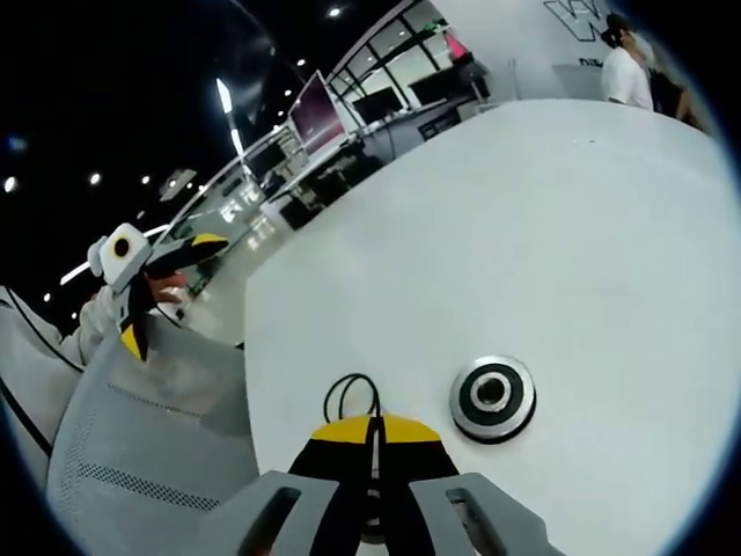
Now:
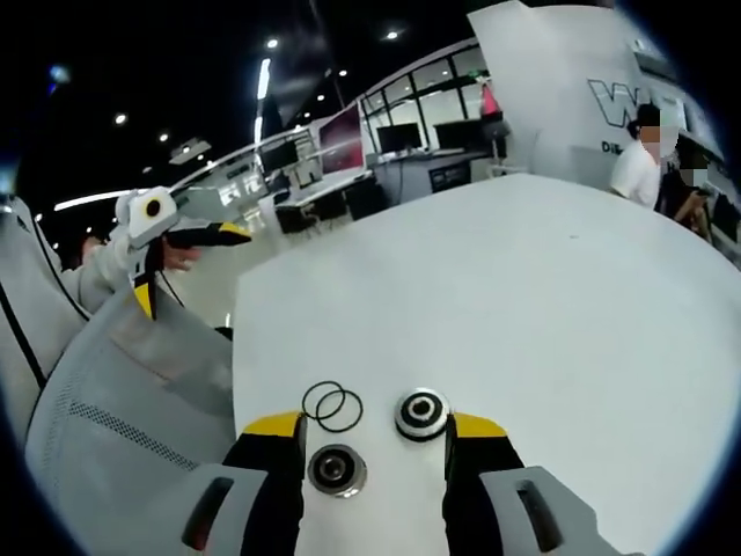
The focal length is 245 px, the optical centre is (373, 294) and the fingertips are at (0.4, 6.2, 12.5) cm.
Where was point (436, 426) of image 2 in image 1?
[520, 415]
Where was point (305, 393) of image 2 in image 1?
[326, 395]
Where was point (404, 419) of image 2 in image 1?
[467, 415]
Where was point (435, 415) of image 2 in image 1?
[515, 397]
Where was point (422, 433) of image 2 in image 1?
[498, 432]
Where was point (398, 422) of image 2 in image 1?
[458, 419]
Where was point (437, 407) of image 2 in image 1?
[514, 383]
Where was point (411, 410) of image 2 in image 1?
[475, 398]
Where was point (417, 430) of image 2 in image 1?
[490, 429]
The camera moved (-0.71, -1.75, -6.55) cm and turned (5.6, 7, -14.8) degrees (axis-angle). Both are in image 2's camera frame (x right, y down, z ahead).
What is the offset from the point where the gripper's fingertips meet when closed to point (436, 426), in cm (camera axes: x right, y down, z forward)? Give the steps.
Match in image 1: (520, 415)
Lens distortion: too large to triangulate
Depth by eye ≈ 15.0 cm
Right of the camera ≈ 4.4 cm
Down from the camera ≈ 9.2 cm
Offset = (right, down, depth) − fingertips = (4.4, 9.2, 15.0) − (0.4, 6.2, 12.5) = (4.0, 3.0, 2.5) cm
Would the fingertips close on that exact spot? no
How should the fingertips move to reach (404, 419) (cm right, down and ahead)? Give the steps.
Match in image 1: (467, 415)
Lens distortion: large, but it has little effect on this depth
Corrected for the turn = (467, 415) rotated by (-5.6, -7, 14.8) degrees = (401, 459)
Shift in y = 459 − 419 = 40 px
Pixels from centre = 459 − 294 = 165 px
Depth = (focal length × move down − pixels from centre × move ahead) / shift = (245 × (-1.75) − 165 × (-6.55)) / 40 = (-428.75 − (-1080.75)) / 40 = 652 / 40 = 16.3 cm
Right of the camera ≈ 2.3 cm
Down from the camera ≈ 9.2 cm
Offset = (right, down, depth) − fingertips = (2.3, 9.2, 16.3) − (0.4, 6.2, 12.5) = (1.9, 3.0, 3.8) cm
Would the fingertips close on that exact spot? no
